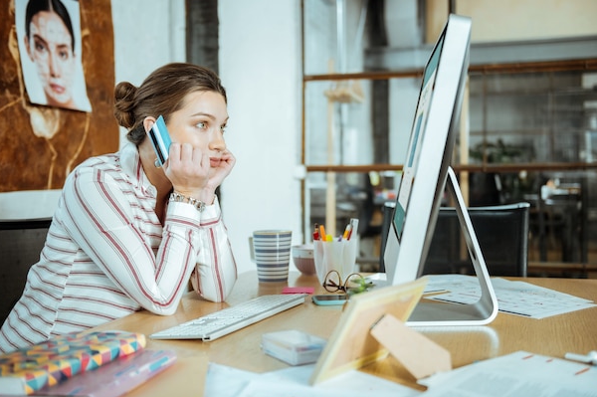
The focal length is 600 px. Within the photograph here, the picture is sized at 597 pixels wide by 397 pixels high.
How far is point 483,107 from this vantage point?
9.06 feet

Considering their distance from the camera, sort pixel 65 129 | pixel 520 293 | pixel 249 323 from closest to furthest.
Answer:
pixel 249 323, pixel 520 293, pixel 65 129

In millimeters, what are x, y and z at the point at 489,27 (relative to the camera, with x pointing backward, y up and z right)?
(-2762, 781, 869)

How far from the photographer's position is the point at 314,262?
1471 mm

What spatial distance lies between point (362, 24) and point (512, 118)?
85 cm

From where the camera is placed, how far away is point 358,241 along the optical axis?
2926 mm

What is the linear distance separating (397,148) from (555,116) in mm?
708

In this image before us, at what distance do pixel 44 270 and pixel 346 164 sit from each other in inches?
73.2

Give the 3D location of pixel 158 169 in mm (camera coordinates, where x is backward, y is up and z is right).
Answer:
(-1488, 71, -344)

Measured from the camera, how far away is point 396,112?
289cm

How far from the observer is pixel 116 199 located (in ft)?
4.10

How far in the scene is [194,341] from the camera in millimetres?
913

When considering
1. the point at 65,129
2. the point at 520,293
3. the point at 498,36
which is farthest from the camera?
the point at 498,36

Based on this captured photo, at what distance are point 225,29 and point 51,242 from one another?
195 cm

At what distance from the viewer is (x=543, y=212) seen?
107 inches

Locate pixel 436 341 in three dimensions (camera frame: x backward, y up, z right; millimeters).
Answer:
(-887, -210, 202)

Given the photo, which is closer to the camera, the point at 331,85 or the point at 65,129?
the point at 65,129

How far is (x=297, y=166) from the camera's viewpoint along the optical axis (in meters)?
2.97

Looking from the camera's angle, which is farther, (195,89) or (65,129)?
(65,129)

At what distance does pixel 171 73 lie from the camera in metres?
1.48

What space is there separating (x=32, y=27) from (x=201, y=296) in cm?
139

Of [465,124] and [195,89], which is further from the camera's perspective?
[465,124]

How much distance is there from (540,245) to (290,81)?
1.40m
